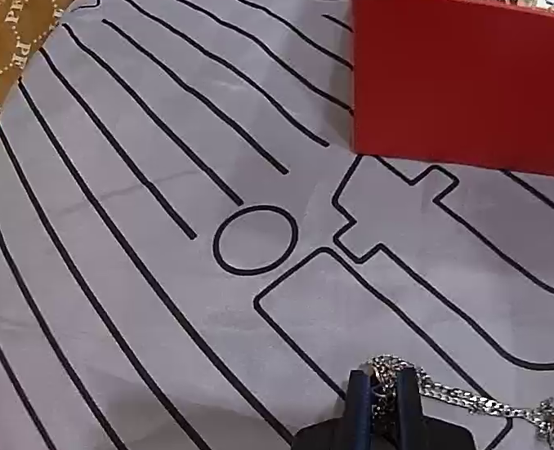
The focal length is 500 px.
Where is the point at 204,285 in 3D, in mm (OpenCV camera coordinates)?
(-22, 18, 150)

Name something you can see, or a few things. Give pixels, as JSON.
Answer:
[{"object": "silver chain", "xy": [489, 406]}]

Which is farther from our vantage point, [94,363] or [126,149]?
[126,149]

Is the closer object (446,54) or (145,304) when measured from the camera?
(446,54)

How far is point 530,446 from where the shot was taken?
0.111 m

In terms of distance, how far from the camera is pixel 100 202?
6.81 inches

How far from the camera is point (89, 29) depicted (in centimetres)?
24.4

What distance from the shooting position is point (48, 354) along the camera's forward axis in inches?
5.64

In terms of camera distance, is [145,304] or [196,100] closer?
[145,304]

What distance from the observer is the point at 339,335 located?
0.447 ft

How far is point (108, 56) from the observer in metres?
0.224

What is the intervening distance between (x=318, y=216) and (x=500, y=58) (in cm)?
7.3

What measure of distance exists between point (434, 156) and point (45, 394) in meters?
0.148

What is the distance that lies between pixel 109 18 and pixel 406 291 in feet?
0.704

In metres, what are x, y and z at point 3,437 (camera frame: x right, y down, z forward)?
(-0.088, 0.062, 0.130)

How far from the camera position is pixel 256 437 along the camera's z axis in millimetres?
124

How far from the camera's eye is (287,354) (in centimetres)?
13.5

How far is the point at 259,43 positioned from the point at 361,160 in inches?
3.19
